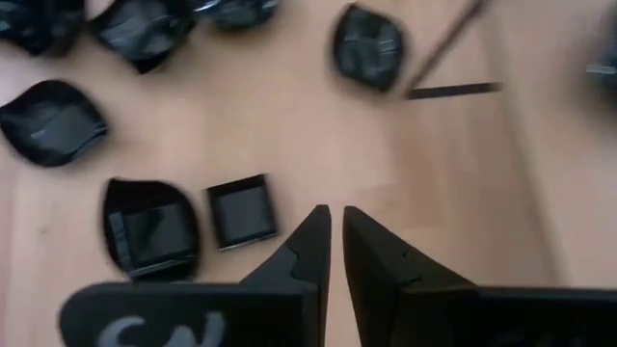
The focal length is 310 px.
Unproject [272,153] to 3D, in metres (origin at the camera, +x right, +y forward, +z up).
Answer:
(-0.037, 0.329, 0.020)

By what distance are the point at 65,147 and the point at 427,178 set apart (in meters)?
0.37

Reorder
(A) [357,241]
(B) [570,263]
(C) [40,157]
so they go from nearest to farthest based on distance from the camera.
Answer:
1. (A) [357,241]
2. (B) [570,263]
3. (C) [40,157]

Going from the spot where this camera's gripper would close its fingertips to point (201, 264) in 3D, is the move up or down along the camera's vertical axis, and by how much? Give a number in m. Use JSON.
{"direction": "down", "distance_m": 0.070}

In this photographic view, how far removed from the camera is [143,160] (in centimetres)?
32.2

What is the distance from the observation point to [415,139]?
13.35 inches

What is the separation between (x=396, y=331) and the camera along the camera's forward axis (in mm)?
62

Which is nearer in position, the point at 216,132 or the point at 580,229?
the point at 580,229

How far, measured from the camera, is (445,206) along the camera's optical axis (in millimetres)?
326

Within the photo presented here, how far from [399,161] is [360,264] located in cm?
26.4

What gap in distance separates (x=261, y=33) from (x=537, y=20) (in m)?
0.26

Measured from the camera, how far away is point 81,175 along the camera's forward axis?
31.5 cm

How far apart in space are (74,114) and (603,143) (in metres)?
0.44

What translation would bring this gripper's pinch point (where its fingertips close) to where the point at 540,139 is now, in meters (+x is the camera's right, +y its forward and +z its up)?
(0.131, 0.079, 0.039)

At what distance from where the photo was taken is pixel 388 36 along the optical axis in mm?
334

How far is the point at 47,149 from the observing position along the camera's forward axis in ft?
1.00

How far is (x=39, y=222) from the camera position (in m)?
0.30

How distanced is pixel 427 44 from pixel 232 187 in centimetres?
27.4

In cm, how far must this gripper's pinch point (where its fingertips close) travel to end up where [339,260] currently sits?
21.4

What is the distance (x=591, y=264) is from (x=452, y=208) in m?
0.15

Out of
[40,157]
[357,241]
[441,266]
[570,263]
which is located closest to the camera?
[441,266]

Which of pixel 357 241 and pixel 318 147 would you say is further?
pixel 318 147

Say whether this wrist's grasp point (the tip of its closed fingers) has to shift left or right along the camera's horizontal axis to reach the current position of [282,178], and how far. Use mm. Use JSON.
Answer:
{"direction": "left", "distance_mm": 36}

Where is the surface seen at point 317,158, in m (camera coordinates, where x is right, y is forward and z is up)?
(0.011, 0.330, 0.015)

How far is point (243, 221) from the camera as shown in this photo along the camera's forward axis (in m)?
0.31

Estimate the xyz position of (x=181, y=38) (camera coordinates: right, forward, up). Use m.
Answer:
(-0.127, 0.315, 0.136)

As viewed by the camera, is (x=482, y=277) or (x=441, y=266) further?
(x=482, y=277)
